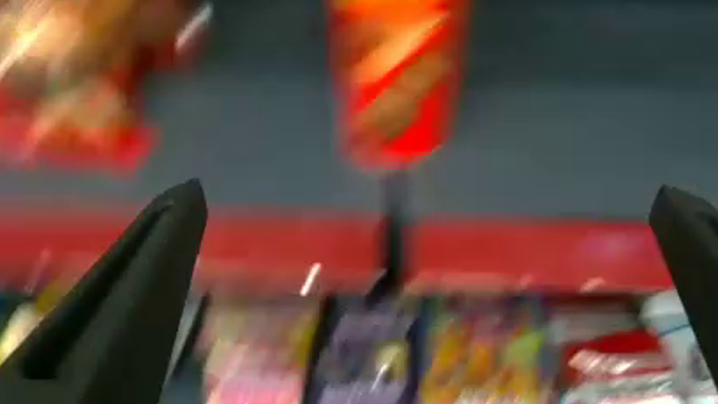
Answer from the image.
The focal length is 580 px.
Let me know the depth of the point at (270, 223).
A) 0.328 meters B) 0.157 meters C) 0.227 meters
A
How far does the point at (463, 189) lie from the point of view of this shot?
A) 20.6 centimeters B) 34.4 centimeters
B
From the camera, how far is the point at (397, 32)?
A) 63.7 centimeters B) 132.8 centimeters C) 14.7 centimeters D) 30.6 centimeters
D
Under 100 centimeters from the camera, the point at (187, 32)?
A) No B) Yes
B
